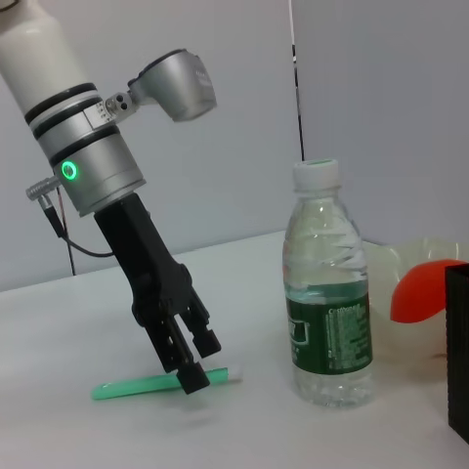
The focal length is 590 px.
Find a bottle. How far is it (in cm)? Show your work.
Position in the image: (325, 280)
Opposite edges: (315, 160), (336, 406)
Apparent span = sqrt((336 - 315)^2 + (406 - 160)^2) = 247 px
Physical span ≈ 17.7 cm
Depth = focal length * physical span / apparent span = 590 * 17.7 / 247 = 42.3 cm
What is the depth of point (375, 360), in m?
0.50
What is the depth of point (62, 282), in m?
0.86
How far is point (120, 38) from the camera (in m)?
0.85
